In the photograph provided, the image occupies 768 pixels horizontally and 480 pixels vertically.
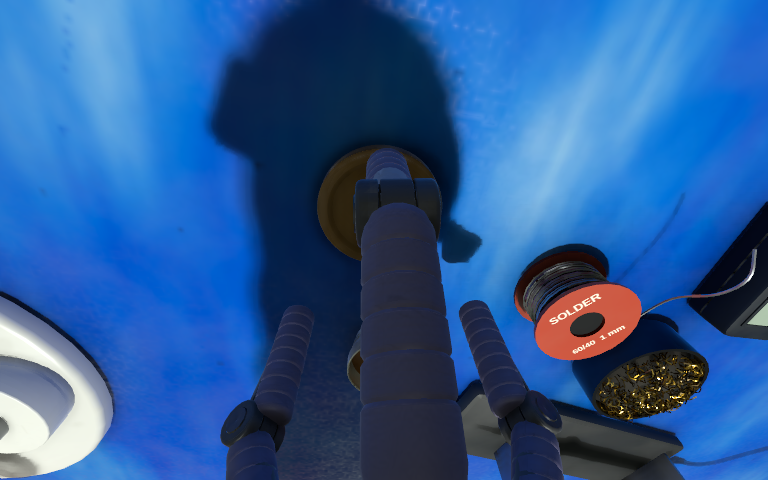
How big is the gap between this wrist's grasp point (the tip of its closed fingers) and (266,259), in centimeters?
8.1

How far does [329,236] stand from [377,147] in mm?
49

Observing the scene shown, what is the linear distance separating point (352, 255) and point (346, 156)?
0.051 meters

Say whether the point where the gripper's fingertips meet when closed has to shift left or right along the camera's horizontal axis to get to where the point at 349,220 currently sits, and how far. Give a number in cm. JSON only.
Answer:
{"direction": "left", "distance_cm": 1.8}

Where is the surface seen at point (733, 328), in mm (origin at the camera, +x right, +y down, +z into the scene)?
(194, 49, 178)

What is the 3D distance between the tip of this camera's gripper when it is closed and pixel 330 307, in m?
0.077

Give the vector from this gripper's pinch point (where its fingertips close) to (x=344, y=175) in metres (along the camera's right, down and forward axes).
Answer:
(-0.019, -0.046, 0.016)

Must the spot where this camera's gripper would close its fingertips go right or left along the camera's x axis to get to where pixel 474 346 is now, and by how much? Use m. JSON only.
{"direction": "right", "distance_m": 0.035}

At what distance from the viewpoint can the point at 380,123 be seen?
0.469ft

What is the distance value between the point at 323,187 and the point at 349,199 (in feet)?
0.044

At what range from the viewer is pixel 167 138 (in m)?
0.143

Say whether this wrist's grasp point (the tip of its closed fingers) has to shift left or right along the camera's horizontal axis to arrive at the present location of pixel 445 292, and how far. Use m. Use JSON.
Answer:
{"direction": "right", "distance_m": 0.035}

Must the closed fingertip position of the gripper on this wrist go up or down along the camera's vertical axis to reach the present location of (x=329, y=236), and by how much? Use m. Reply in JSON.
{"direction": "up", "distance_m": 0.019}

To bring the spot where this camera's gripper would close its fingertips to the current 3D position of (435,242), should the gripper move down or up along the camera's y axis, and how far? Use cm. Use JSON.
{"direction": "up", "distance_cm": 1.7}

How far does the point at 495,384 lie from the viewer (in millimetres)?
111

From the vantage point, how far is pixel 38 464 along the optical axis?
233mm

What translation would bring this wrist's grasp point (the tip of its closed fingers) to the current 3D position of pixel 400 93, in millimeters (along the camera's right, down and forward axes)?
(6, -80, 7)

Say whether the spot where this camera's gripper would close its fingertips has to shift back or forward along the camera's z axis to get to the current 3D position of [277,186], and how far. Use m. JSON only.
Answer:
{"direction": "forward", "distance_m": 0.026}

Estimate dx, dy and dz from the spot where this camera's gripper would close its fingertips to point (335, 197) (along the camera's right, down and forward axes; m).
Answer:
(-0.024, -0.037, 0.022)

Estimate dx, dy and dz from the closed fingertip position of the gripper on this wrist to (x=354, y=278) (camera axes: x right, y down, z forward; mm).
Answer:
(-18, 5, 55)
